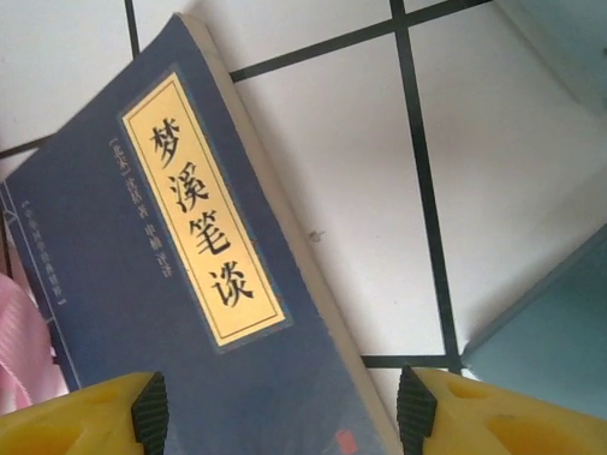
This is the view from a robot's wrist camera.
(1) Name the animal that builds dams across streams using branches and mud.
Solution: The beaver
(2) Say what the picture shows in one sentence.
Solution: A dark blue book with a Chinese title on a yellow panel lies on white tiles, with a gripper's yellow and black fingers at the bottom of the view.
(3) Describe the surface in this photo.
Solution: It is a surface of white tiles separated by dark grout lines.
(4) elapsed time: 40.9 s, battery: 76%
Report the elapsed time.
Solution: The elapsed time is 40.9 s.
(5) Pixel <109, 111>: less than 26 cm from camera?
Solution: Yes
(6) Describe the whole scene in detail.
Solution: A dark blue book with a yellow title panel reading 梦溪笔谈 lies at an angle on white tiles with dark grout. Something pink is at the left edge, and grey-green surfaces show at the right. Two yellow gripper fingers with black ribbed tips reach in from the bottom corners.
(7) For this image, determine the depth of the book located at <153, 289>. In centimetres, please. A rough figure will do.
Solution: 17
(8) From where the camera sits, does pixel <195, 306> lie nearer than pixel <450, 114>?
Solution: No
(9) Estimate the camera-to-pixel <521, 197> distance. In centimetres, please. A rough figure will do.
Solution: 13
